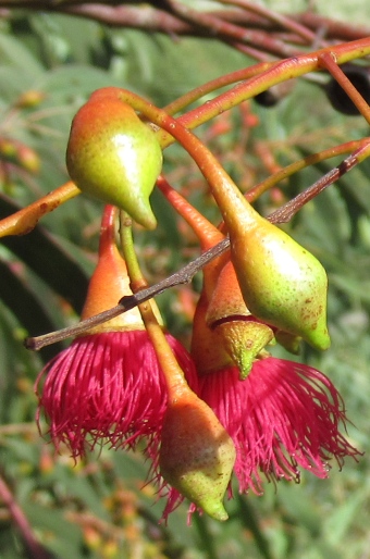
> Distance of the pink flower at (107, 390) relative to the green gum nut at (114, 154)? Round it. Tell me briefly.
About 0.07 meters apart.
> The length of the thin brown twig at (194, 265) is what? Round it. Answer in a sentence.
My estimate is 0.05 meters.
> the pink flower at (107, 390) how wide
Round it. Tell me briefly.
0.03 meters wide.
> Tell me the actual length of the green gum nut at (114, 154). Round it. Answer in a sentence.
I make the green gum nut at (114, 154) about 0.02 meters.
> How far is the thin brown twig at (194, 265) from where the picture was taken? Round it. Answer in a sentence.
It's 0.19 meters away.
